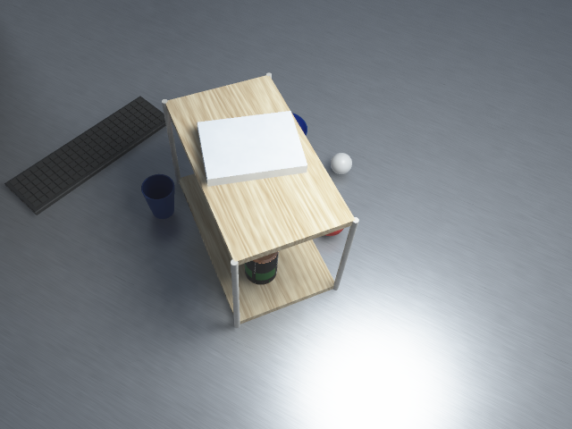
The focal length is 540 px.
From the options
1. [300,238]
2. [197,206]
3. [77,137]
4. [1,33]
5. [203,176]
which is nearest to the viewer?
[300,238]

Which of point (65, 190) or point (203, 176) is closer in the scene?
point (203, 176)

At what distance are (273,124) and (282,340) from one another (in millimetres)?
463

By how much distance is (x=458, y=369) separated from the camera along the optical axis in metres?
1.160

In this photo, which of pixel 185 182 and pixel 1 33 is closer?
pixel 185 182

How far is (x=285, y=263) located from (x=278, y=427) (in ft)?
1.189

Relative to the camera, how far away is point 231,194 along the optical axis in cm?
103.3

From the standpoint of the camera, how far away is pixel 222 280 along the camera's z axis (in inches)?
48.39

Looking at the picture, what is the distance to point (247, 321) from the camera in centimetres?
119.2

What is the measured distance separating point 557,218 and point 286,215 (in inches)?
31.51

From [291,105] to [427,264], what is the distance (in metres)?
0.606

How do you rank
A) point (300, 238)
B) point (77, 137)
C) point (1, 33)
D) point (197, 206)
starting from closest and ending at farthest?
point (300, 238)
point (197, 206)
point (77, 137)
point (1, 33)

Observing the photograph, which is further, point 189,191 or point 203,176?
point 189,191

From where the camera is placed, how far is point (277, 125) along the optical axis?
1.106 metres

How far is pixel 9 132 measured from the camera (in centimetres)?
145.7

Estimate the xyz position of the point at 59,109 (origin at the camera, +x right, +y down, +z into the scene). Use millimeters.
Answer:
(-633, -293, 1514)

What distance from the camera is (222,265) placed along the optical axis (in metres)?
1.249

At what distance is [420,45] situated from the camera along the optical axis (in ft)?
5.772

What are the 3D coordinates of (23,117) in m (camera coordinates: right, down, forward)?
(-0.721, -0.267, 1.490)

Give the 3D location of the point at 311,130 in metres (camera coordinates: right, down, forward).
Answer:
(0.072, -0.238, 1.524)

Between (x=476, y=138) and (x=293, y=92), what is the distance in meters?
0.544

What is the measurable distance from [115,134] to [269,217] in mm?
653

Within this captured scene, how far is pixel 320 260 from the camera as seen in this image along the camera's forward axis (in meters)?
1.272
